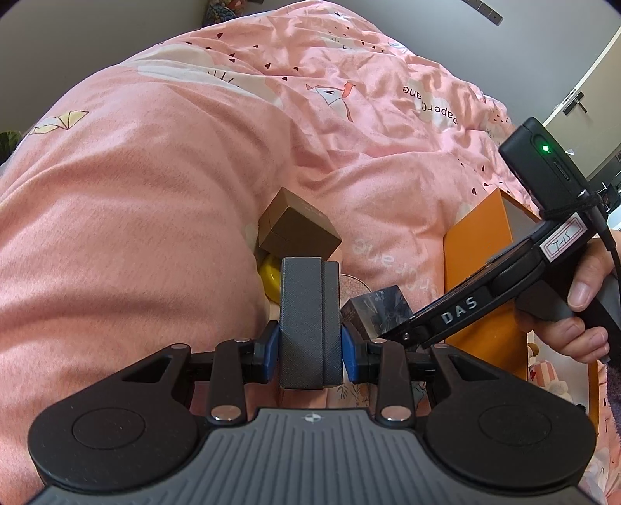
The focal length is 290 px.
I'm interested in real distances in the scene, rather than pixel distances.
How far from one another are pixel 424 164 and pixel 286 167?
0.699 ft

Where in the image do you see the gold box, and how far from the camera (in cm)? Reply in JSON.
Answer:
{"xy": [297, 229], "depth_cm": 23.9}

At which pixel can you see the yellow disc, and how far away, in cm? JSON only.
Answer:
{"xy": [270, 278], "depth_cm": 25.3}

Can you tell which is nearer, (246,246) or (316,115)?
(246,246)

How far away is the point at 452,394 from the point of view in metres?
0.062

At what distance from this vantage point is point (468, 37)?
1.269m

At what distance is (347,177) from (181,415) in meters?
0.319

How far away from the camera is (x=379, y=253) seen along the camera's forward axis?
0.306 meters

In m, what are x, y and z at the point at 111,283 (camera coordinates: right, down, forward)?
(-0.084, 0.011, 0.100)

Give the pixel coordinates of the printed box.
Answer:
(379, 309)

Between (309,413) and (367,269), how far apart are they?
0.807 ft

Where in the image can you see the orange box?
(475, 265)

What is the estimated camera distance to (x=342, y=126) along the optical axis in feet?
1.246

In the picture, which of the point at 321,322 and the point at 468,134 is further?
the point at 468,134

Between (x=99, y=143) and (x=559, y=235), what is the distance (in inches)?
10.15

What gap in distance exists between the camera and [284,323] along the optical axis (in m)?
0.145

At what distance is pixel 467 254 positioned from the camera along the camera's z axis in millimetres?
321

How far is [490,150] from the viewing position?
61.0 cm

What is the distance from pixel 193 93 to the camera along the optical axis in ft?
0.681

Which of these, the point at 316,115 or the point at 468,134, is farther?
the point at 468,134

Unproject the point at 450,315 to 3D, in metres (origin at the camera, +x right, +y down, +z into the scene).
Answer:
(0.077, 0.031, 0.146)

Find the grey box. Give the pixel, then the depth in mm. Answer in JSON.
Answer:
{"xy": [309, 323], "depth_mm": 145}
